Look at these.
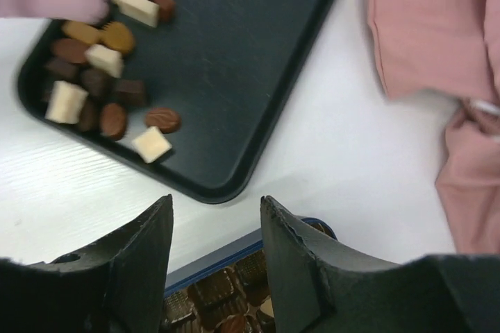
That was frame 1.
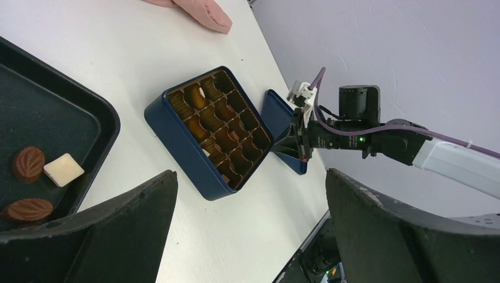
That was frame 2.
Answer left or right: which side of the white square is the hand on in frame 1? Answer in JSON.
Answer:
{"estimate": "right"}
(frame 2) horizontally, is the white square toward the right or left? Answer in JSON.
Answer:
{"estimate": "left"}
